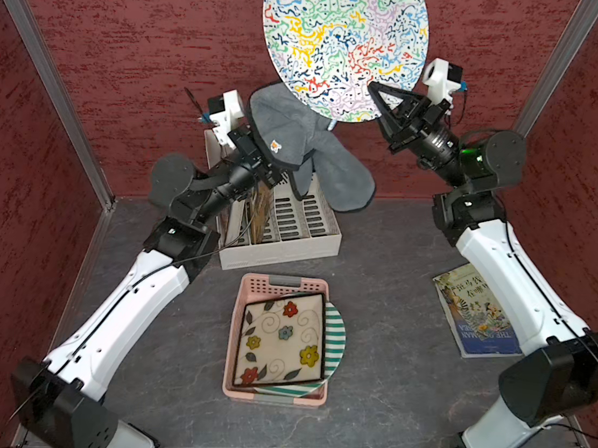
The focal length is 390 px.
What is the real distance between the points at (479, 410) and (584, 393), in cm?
41.6
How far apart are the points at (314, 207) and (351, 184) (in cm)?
59.9
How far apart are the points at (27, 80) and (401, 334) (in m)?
1.054
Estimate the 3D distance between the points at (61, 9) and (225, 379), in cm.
86.0
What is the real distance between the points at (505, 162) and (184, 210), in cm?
40.8
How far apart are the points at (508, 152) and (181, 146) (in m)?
0.855
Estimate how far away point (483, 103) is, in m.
1.011
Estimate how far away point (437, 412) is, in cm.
83.9
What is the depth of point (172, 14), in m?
0.840
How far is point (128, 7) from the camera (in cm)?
83.0
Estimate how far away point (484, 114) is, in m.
1.043
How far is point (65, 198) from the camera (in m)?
1.036
